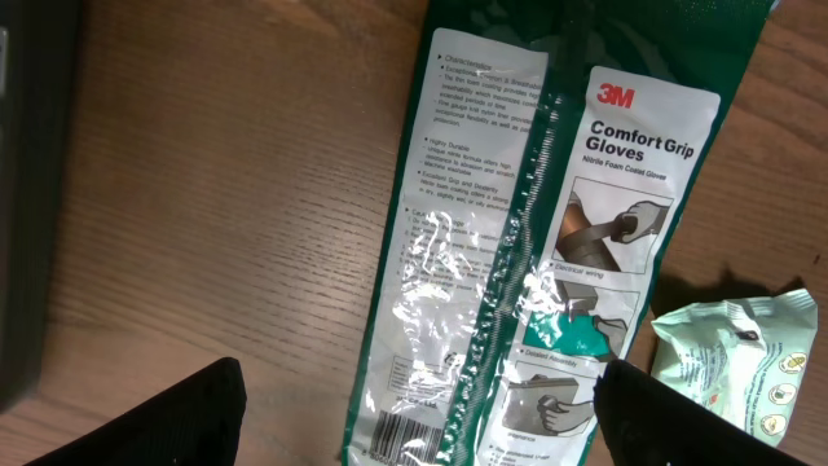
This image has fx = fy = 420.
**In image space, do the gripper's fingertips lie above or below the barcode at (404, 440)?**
above

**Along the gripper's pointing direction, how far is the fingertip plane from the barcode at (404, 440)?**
approx. 8 cm

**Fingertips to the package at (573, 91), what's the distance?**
approx. 14 cm

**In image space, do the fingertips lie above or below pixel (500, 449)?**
above

